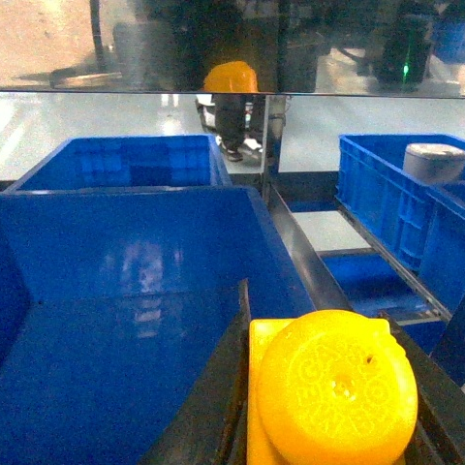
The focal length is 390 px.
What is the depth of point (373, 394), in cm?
6.2
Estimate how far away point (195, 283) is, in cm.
60.3
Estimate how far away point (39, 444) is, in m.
0.391
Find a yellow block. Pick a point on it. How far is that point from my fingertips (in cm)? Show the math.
Where the fingertips would meet: at (308, 329), depth ≈ 10.0 cm
Yellow block: at (329, 392), depth ≈ 6.4 cm
Ahead = object depth - fingertip depth = 6.4 - 10.0 = -3.6 cm
Right of the fingertips ≈ 0.0 cm
Down from the fingertips ≈ 0.2 cm
Straight-line distance = √(ahead² + right² + down²) = √((-3.6)² + 0.0² + 0.2²) = 3.6 cm
